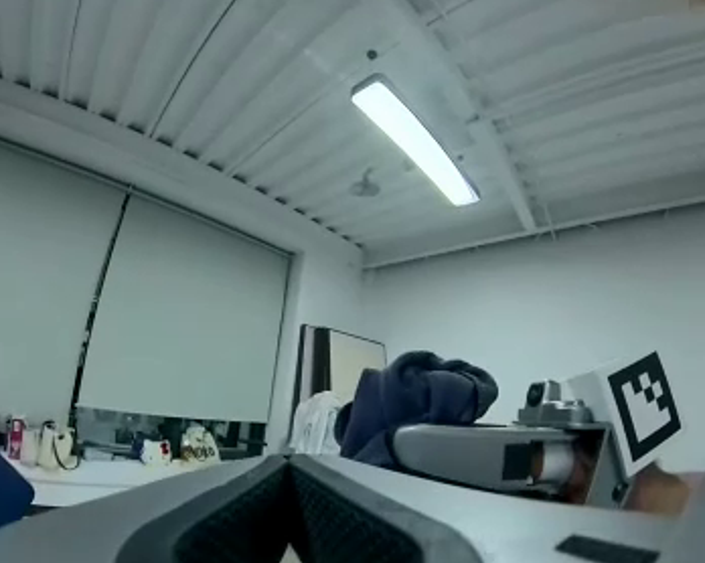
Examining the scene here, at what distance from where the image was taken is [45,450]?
1152 millimetres

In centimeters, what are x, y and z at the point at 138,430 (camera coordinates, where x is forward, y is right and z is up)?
(191.8, -170.6, -121.9)

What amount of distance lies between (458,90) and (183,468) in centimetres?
315.5

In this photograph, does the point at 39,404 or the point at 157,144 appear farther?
the point at 157,144

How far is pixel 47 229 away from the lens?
155.3cm

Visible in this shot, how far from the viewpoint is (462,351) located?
298.9 centimetres

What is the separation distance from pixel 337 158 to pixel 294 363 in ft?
6.24

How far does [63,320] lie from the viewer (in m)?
1.57

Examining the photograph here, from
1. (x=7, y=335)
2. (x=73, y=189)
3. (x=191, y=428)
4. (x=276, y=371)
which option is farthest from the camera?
(x=276, y=371)

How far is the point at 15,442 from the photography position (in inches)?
41.09

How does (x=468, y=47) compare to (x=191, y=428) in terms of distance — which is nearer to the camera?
(x=468, y=47)

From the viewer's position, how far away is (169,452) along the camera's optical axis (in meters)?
1.93

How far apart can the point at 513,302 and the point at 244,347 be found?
257.6cm

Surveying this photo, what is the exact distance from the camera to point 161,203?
227.2 cm

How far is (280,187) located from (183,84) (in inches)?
49.51

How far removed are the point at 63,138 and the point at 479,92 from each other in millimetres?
2808

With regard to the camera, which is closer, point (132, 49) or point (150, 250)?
point (132, 49)

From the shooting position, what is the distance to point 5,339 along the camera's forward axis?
1219mm

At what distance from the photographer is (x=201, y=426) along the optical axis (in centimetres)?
230.3

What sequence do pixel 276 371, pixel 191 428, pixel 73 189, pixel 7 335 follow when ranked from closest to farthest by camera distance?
pixel 7 335 → pixel 73 189 → pixel 191 428 → pixel 276 371

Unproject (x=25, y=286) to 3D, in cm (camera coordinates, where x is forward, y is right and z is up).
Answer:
(138.4, -223.9, 2.1)

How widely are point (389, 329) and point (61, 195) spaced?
136.81 inches

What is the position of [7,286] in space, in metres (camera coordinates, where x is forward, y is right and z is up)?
(1.280, -2.323, 0.028)
